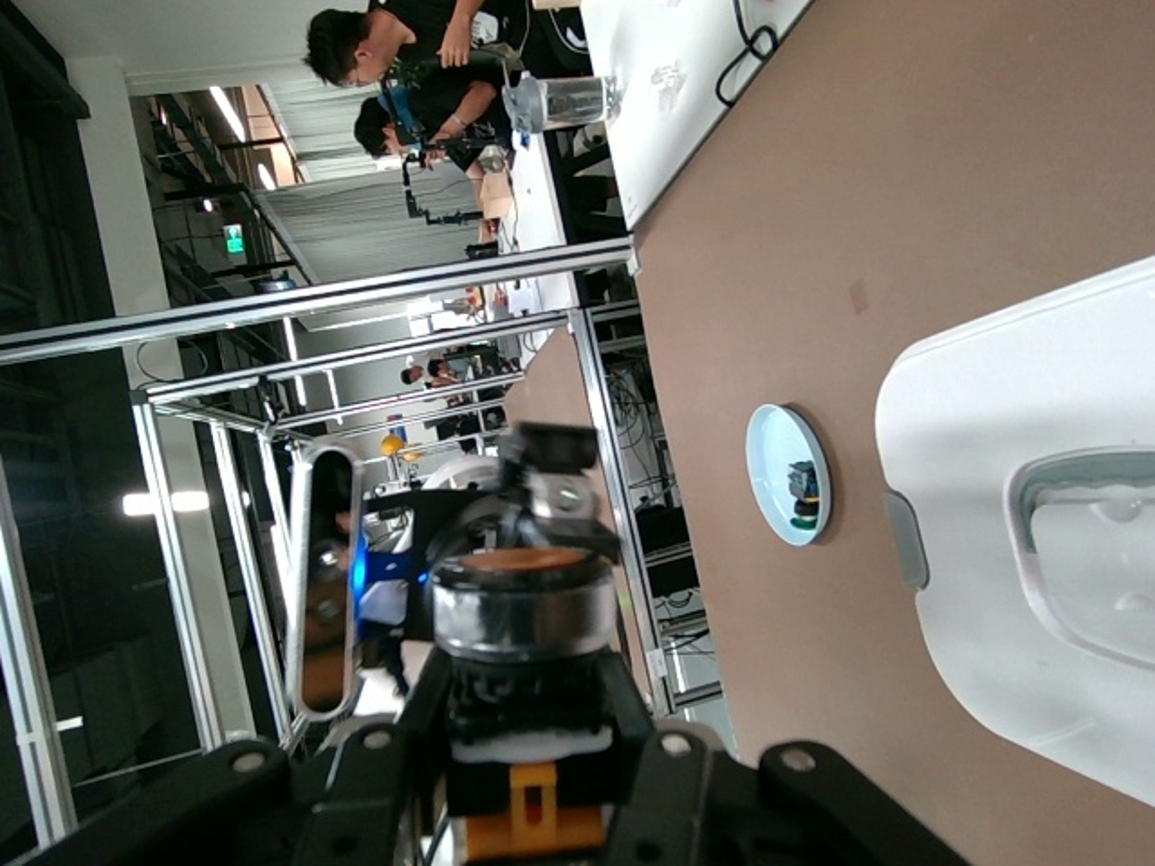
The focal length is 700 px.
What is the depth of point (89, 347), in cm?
123.6
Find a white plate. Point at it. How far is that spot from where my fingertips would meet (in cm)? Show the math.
Where the fingertips would meet: at (536, 690), depth: about 16.4 cm
White plate: at (780, 441), depth: about 93.2 cm
Ahead = object depth - fingertip depth = 93.2 - 16.4 = 76.8 cm
Right of the fingertips: about 27.6 cm
Down from the fingertips: about -5.3 cm
Straight-line distance = sqrt(ahead^2 + right^2 + down^2) = sqrt(76.8^2 + 27.6^2 + (-5.3)^2) = 81.8 cm
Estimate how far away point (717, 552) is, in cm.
128.3
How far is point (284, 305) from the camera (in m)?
1.285
